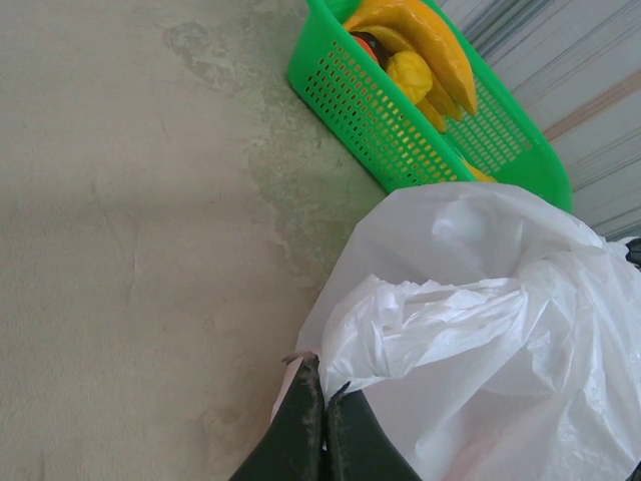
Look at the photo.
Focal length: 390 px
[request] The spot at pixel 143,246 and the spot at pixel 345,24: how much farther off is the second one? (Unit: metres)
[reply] approximately 0.184 m
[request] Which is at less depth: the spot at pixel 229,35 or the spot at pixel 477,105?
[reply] the spot at pixel 229,35
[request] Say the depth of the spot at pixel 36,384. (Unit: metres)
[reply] approximately 0.189 m
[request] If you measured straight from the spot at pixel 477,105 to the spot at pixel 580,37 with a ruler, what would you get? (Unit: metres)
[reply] approximately 0.366 m
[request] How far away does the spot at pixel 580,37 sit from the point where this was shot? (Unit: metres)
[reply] approximately 0.703 m
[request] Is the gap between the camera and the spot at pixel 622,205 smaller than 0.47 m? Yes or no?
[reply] no
